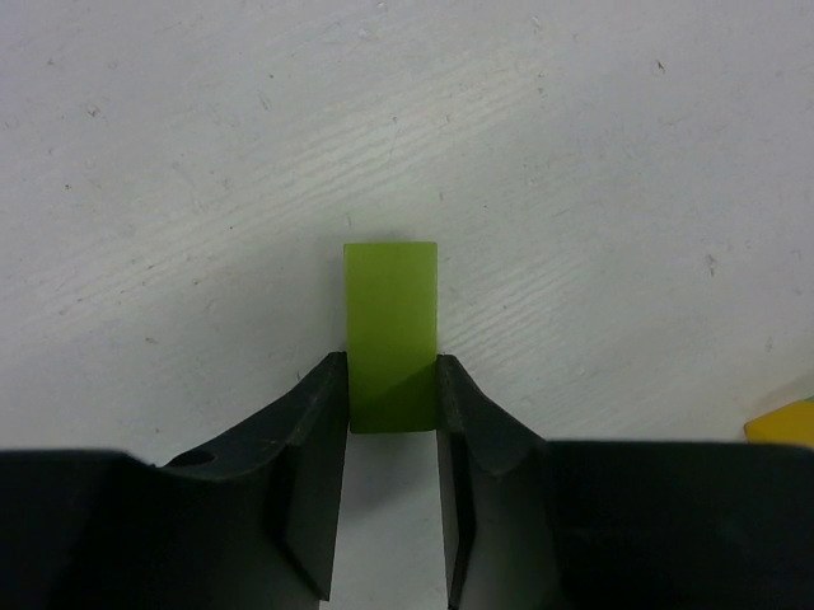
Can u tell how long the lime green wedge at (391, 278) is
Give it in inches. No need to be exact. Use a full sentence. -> The real-world length of the lime green wedge at (391, 278) comes to approximately 2 inches.
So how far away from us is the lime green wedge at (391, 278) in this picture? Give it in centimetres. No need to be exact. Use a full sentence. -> Measured from the camera, the lime green wedge at (391, 278) is 14 centimetres away.
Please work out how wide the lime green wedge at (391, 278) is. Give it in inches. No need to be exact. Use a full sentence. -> The span of the lime green wedge at (391, 278) from edge to edge is 1 inch.
